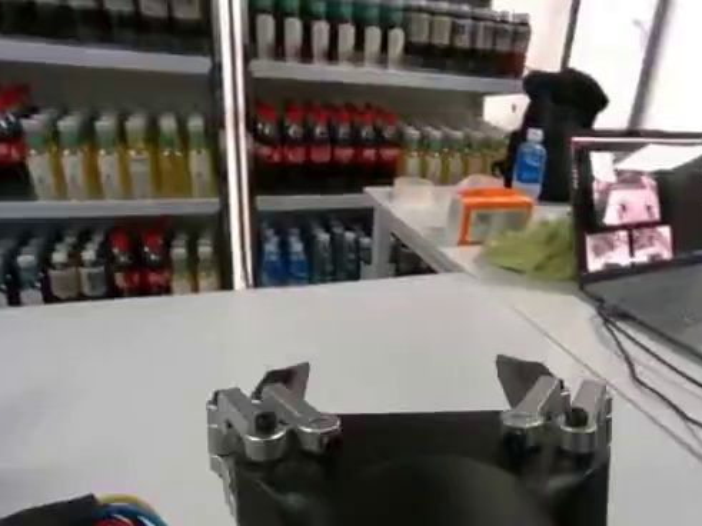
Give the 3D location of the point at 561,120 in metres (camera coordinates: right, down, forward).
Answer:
(0.571, -0.386, 1.238)

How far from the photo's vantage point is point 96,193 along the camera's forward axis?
4.166 feet

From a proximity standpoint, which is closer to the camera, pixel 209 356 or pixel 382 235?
pixel 209 356

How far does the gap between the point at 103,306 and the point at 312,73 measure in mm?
915

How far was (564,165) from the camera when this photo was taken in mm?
1229

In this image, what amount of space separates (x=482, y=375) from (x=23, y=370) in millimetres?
455

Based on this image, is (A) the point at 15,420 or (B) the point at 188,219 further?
(B) the point at 188,219

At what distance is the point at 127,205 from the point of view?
4.144ft

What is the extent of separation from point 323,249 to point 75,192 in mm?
657

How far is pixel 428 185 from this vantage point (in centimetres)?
117.7

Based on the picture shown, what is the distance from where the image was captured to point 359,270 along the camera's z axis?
1528mm

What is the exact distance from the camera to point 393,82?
4.484ft

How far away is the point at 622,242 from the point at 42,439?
78.7 centimetres

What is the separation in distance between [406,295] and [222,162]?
741 mm

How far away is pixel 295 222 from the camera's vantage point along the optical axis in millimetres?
1594

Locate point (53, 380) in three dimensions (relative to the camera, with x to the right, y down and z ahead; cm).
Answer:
(-27.8, 11.1, 46.6)

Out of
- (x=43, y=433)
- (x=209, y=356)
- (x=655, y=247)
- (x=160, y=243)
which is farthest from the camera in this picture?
(x=160, y=243)

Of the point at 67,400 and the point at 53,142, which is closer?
the point at 67,400

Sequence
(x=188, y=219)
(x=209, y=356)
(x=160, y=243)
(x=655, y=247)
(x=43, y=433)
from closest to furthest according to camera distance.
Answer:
(x=43, y=433) → (x=209, y=356) → (x=655, y=247) → (x=160, y=243) → (x=188, y=219)

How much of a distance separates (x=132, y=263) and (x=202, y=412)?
1022 millimetres

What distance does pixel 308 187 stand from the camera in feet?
4.66

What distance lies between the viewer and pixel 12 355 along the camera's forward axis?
503 millimetres

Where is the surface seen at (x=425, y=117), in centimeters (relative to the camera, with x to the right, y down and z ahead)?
(27.7, -53.5, 173.7)
